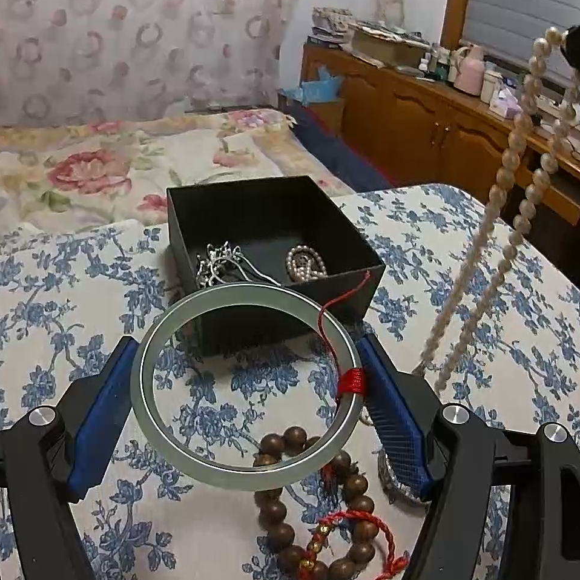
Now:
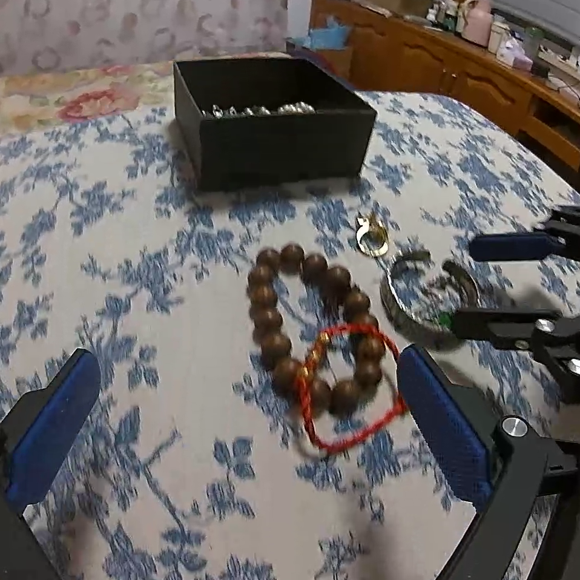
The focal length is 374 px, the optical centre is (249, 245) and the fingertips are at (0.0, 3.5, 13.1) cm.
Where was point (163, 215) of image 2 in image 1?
[165, 385]
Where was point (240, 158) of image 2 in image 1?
[239, 328]
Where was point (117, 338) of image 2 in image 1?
[134, 523]
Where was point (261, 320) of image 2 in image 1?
[267, 510]
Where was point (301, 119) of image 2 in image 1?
[305, 286]
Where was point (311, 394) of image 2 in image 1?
[311, 577]
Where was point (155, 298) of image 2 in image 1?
[165, 484]
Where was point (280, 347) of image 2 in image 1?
[284, 537]
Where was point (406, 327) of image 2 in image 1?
[398, 499]
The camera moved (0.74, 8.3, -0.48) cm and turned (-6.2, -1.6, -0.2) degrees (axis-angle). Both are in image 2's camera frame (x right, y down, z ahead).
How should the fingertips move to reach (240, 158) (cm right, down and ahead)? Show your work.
Same point in image 1: (239, 328)
Lens distortion: small
Without the rotation = (239, 328) rotated by (6.2, 1.6, 0.2) degrees = (249, 286)
Parallax in y = 286 - 158 = 128 px
Pixels from centre = 286 - 245 = 41 px
Depth = (focal length × move down - pixels from centre × move ahead) / parallax = (374 × 8.3 - 41 × (-0.48)) / 128 = (3104.2 - (-19.68)) / 128 = 3123.88 / 128 = 24.4 cm
Right of the camera = (x - centre x) × depth / focal length = (240 - 249) × 24.4 / 374 = -0.6 cm
Down from the camera = (y - centre y) × depth / focal length = (158 - 245) × 24.4 / 374 = -5.7 cm
Offset = (right, down, depth) - fingertips = (-0.6, -5.7, 24.4) - (0.0, 3.5, 13.1) = (-0.6, -9.2, 11.3) cm
Between the fingers? no
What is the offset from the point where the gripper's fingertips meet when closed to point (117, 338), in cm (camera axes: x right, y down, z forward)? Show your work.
Same point in image 1: (134, 523)
Lens distortion: too large to triangulate
Depth by eye ≈ 16.8 cm
Right of the camera ≈ -6.4 cm
Down from the camera ≈ 4.5 cm
Offset = (right, down, depth) - fingertips = (-6.4, 4.5, 16.8) - (0.0, 3.5, 13.1) = (-6.4, 1.0, 3.7) cm
Between the fingers? no
